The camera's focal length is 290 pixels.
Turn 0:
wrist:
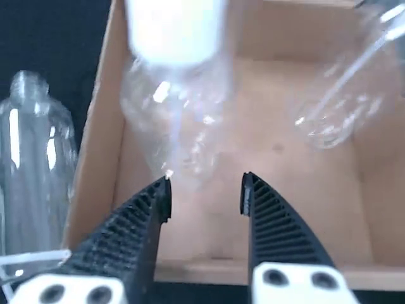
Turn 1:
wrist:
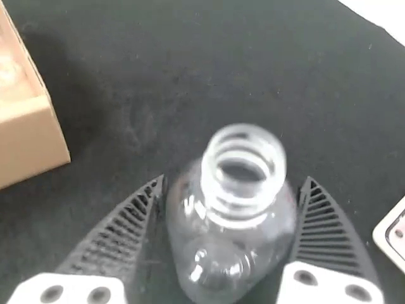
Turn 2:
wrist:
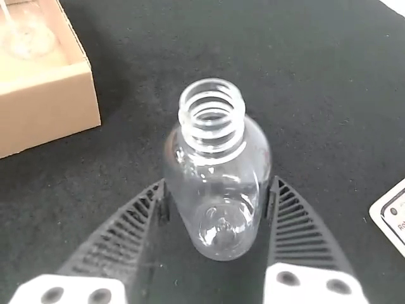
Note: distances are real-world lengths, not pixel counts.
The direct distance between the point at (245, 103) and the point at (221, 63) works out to 0.05 m.
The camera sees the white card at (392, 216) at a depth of 0.20 m.
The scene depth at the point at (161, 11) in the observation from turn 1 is 0.30 m.
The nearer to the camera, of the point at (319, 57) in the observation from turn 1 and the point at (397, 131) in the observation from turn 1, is the point at (397, 131) in the observation from turn 1.
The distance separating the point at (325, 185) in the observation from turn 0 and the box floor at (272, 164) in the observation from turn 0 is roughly 0.03 m.
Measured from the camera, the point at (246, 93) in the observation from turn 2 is 0.24 m away.
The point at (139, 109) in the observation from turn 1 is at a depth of 0.22 m.
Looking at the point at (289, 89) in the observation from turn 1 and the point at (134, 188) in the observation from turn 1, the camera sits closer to the point at (134, 188) in the observation from turn 1.
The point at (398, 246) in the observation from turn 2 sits 0.19 m from the camera.
